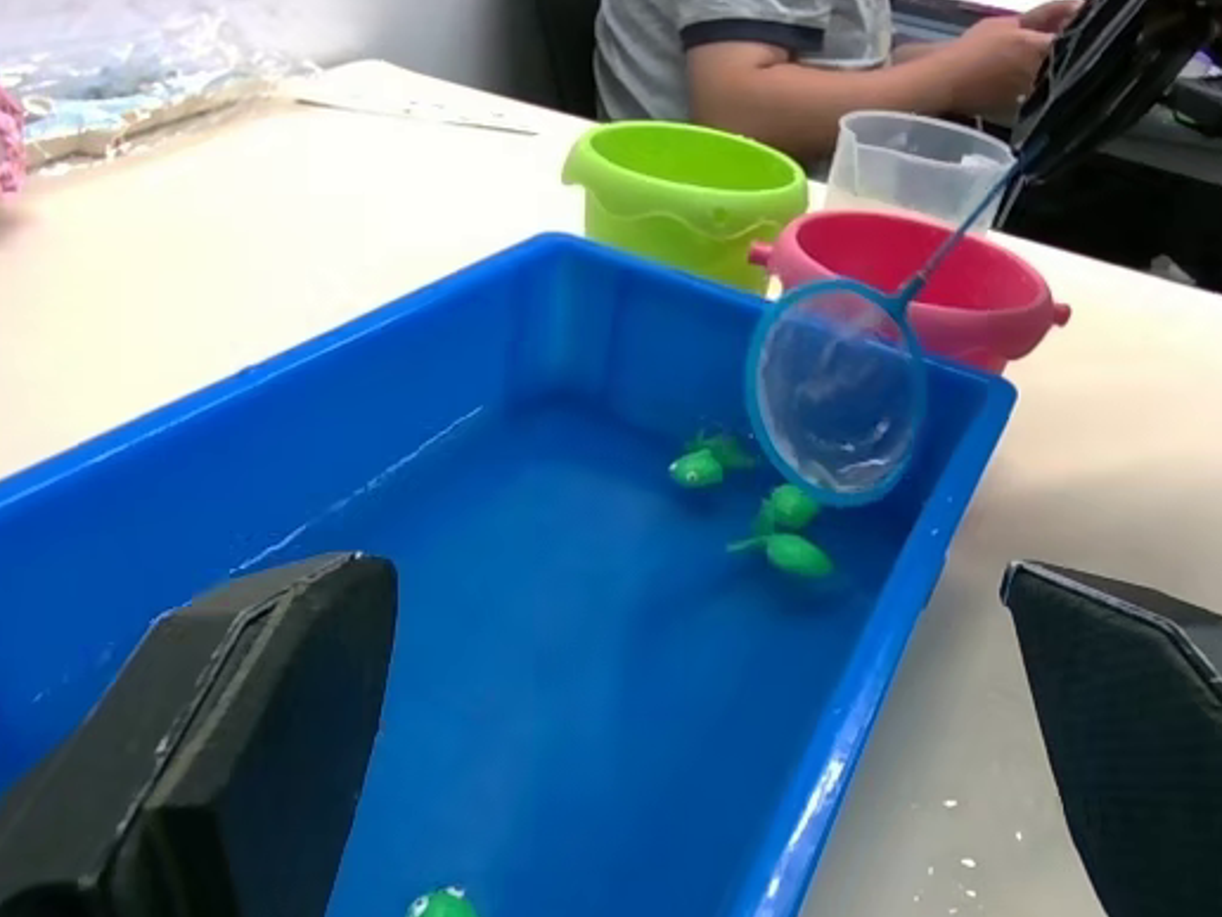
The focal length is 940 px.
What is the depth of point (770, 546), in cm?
30.7
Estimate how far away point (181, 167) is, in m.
0.560
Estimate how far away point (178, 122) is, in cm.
59.6
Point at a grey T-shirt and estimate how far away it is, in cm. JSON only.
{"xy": [822, 10], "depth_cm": 83.6}
